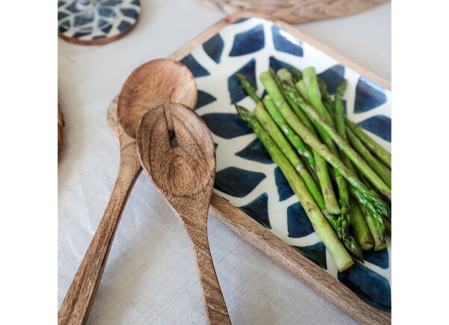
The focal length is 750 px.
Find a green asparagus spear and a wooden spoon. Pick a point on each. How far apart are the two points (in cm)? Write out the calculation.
Green asparagus spear: at (301, 194), depth ~ 64.8 cm
Wooden spoon: at (185, 186), depth ~ 61.3 cm
Difference across the image ~ 10.0 cm
Depth difference = 64.8 - 61.3 = 3.5 cm
Distance = sqrt(difference across the image**2 + depth difference**2) = sqrt(10.0**2 + 3.5**2) = 10.6 cm
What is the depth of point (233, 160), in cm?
69.1
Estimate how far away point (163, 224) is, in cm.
64.8
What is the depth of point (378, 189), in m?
0.643
